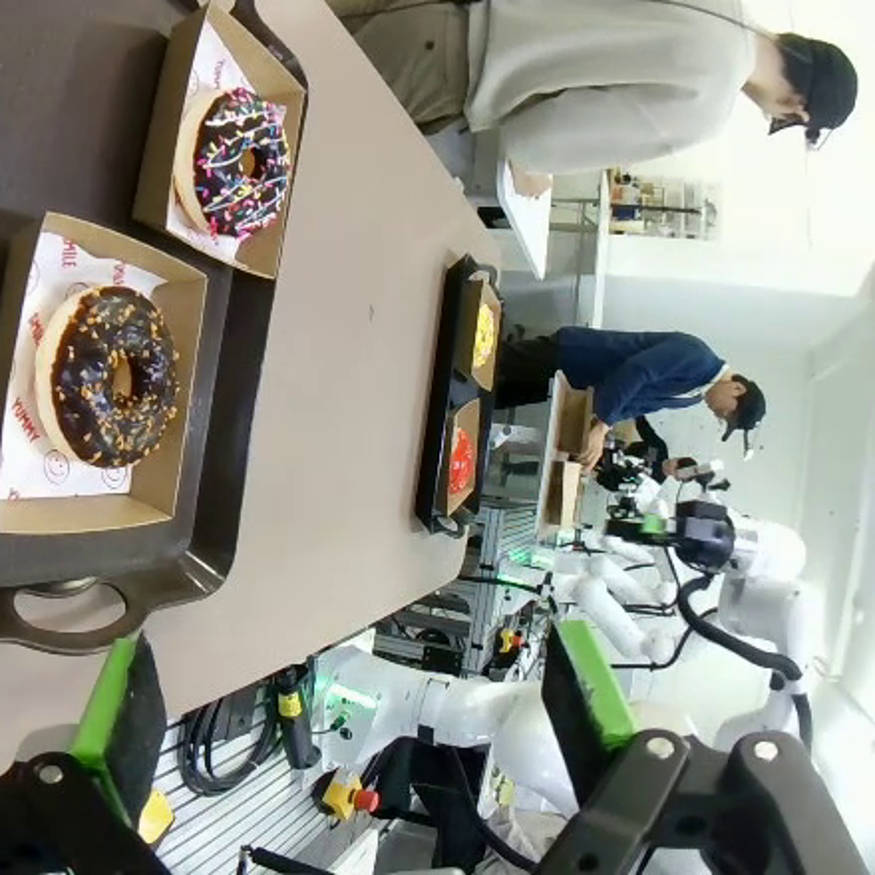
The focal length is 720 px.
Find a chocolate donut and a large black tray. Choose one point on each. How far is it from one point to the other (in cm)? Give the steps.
Chocolate donut: at (106, 352), depth: about 33.3 cm
Large black tray: at (44, 128), depth: about 32.2 cm
Gap in the image plane: about 12.2 cm
Depth gap = 33.3 - 32.2 = 1.1 cm
Straight-line distance = sqrt(gap in the image plane^2 + depth gap^2) = sqrt(12.2^2 + 1.1^2) = 12.2 cm
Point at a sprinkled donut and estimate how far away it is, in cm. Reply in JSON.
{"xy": [229, 168], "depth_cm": 41.1}
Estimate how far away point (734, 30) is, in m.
0.897
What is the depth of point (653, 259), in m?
4.240
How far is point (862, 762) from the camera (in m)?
2.440
